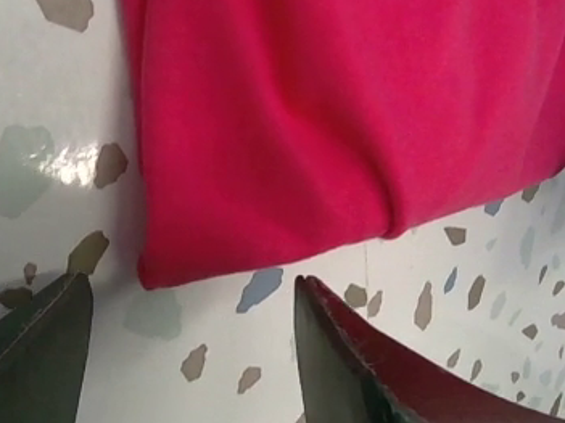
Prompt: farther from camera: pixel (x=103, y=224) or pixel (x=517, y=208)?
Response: Pixel (x=517, y=208).

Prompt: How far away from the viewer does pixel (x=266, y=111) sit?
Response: 14.8 cm.

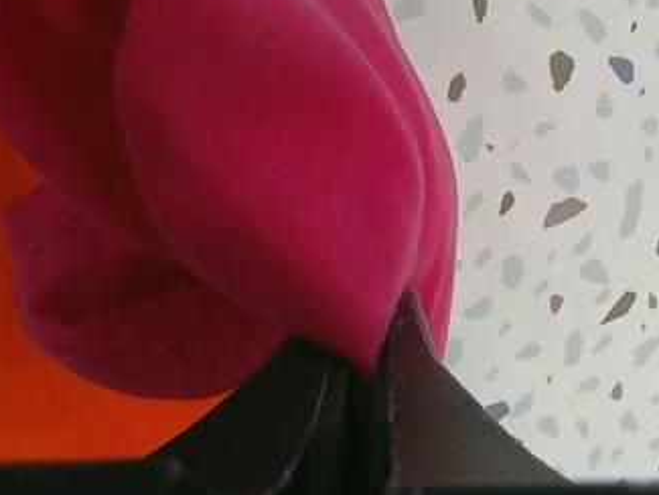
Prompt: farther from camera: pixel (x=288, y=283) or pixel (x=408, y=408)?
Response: Pixel (x=288, y=283).

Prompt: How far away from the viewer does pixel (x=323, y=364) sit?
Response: 10.5 cm.

